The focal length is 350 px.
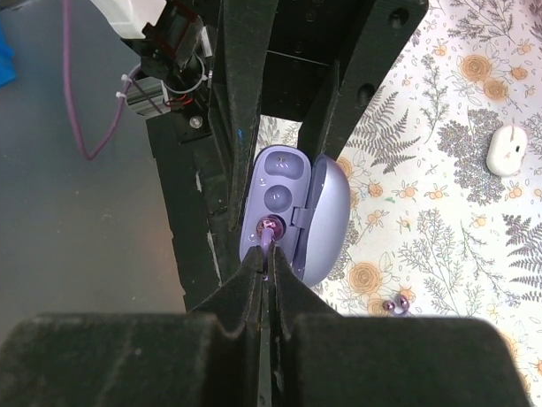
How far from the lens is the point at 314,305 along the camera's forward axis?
83mm

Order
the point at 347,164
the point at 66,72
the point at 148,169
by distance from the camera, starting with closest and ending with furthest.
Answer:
the point at 347,164, the point at 148,169, the point at 66,72

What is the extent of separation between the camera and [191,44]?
42.5cm

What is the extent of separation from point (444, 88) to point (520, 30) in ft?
0.434

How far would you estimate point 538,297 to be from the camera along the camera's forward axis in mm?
413

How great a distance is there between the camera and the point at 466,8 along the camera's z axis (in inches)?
19.53

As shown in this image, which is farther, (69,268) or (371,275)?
(69,268)

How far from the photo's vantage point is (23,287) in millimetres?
506

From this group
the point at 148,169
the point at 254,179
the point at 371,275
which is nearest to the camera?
the point at 254,179

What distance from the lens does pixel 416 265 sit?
43.9 centimetres

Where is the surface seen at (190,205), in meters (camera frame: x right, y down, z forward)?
(-0.114, 0.003, 0.494)

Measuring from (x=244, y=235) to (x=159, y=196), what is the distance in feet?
1.214

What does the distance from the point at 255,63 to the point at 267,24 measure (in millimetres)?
16

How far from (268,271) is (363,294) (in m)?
0.359

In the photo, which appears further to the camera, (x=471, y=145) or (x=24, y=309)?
(x=24, y=309)

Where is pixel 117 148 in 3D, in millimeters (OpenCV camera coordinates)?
(-235, -84, 529)

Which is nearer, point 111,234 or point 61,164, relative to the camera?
point 111,234

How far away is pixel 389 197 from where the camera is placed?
459 millimetres

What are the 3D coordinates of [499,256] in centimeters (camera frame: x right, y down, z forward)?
(28.4, 6.6, 42.8)

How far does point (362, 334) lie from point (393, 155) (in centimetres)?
47.0

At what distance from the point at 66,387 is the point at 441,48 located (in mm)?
578

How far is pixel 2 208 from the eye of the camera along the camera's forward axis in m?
0.535

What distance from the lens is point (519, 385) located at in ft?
0.101
